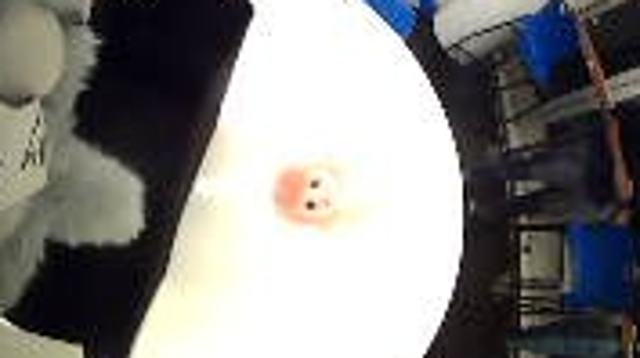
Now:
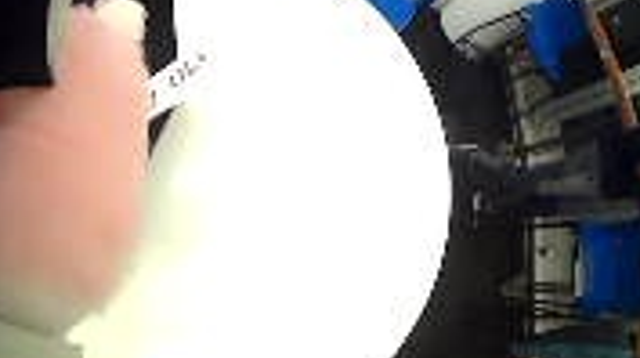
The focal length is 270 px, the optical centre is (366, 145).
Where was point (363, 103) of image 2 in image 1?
[389, 127]
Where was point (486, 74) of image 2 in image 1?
[477, 79]
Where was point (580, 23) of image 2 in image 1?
[571, 33]
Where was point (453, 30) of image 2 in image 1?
[447, 38]
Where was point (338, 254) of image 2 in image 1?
[374, 274]
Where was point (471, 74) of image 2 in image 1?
[465, 78]
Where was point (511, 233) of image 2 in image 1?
[499, 233]
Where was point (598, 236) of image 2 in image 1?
[584, 235]
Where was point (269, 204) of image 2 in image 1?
[312, 233]
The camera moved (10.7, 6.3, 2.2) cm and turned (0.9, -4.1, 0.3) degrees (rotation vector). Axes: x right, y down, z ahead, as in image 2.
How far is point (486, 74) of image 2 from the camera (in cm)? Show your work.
Match in image 1: (477, 79)
Lens distortion: too large to triangulate
Depth ≈ 239.8 cm
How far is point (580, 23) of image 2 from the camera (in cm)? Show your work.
Match in image 1: (571, 33)
Lens distortion: too large to triangulate
Depth ≈ 111.5 cm
